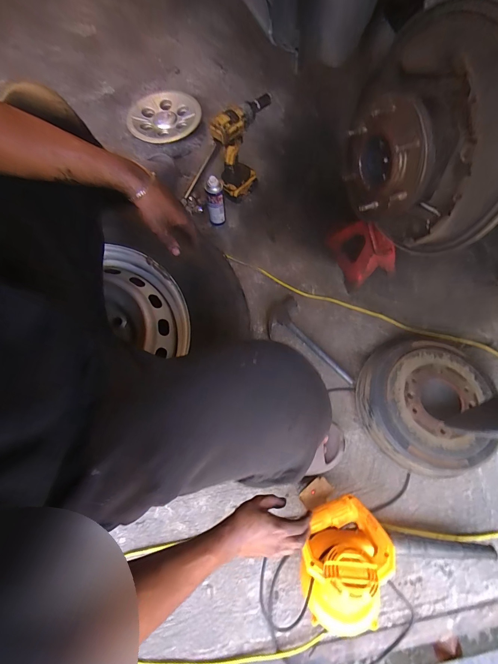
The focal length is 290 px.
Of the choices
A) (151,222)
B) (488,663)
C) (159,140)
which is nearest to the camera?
(151,222)

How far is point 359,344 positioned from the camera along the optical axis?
821mm

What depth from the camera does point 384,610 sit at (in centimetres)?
61.2

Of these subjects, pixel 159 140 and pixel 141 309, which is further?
pixel 159 140

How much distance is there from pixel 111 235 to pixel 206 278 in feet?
0.769

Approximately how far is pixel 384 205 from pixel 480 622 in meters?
0.849

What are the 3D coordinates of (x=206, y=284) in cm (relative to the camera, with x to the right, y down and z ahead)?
(-9.1, -10.1, 63.0)

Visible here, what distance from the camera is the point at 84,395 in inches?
13.04

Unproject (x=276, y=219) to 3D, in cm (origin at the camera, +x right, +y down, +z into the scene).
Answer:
(8.6, -34.8, 91.4)

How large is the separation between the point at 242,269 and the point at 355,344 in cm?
39.2

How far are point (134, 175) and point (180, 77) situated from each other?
108.8 centimetres

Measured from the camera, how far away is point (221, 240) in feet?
2.999

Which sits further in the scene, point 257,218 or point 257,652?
point 257,218

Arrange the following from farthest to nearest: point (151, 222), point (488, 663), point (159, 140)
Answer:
1. point (159, 140)
2. point (488, 663)
3. point (151, 222)

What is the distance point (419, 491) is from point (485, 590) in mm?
208

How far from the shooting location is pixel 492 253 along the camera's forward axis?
0.889 metres

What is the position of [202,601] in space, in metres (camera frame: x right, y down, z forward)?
(-0.098, 0.570, 0.623)

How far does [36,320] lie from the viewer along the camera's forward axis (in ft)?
0.966

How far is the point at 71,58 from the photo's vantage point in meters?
1.240

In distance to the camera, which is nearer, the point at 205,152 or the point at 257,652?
the point at 257,652

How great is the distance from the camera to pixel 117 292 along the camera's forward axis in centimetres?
62.4

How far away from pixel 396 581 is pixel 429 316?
66.2 cm

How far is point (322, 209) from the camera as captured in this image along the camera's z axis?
84.4cm
